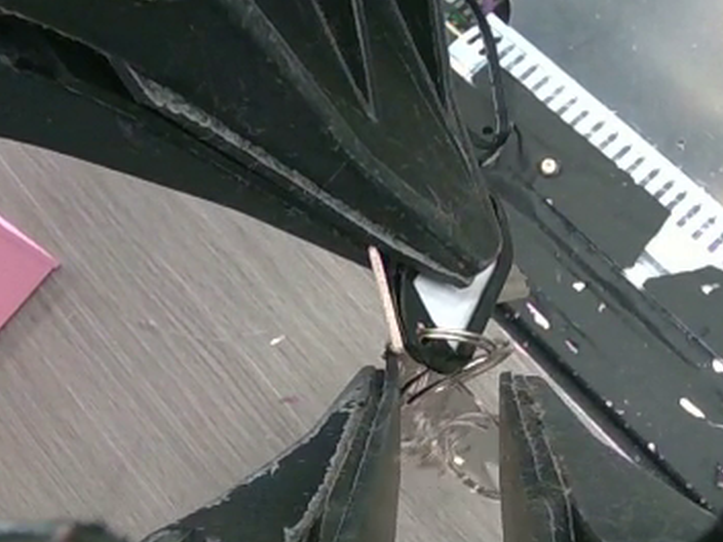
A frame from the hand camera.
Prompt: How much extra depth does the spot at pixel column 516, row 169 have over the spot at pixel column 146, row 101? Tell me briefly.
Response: 364 mm farther.

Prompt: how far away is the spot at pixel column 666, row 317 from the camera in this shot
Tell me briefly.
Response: It's about 418 mm away.

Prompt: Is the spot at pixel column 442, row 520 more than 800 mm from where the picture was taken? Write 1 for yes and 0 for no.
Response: 0

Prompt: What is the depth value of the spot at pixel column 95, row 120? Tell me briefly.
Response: 100 mm, roughly.

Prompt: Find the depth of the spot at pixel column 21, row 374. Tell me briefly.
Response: Roughly 485 mm.

